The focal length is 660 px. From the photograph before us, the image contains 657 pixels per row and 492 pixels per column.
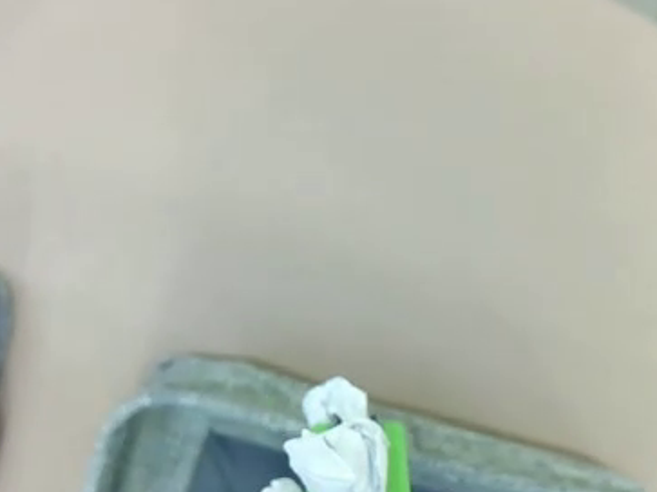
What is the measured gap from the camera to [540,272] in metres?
0.35

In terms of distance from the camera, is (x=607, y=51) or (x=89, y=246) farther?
(x=607, y=51)

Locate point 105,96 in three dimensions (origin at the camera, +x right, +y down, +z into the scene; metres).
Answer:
(-0.117, -0.080, 0.333)

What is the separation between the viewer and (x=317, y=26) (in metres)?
0.35

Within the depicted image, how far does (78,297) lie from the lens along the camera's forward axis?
327 millimetres

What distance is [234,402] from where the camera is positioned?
0.25 meters

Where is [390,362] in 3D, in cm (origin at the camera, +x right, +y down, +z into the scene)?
(3.2, 6.0, 34.1)

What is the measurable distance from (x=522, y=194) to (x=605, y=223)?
0.05 m

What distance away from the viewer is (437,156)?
0.35 meters

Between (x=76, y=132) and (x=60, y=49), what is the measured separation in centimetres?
4.9

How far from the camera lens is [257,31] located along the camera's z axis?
34.3 cm

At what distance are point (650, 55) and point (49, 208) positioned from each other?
1.182ft

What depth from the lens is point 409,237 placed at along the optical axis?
1.133 feet

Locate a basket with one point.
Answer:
(138,425)

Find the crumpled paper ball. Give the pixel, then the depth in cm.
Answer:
(330, 460), 12.7 cm

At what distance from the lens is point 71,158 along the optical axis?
1.083ft

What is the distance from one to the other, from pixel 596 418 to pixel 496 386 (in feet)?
0.22
